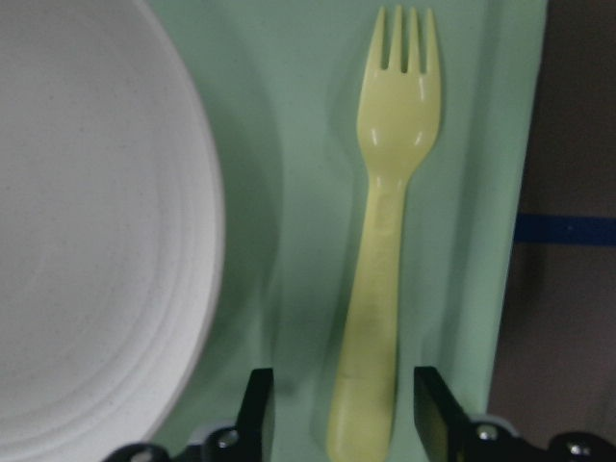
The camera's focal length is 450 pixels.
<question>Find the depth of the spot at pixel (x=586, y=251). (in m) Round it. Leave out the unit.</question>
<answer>0.16</answer>
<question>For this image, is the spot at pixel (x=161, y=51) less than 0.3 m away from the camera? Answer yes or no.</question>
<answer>yes</answer>
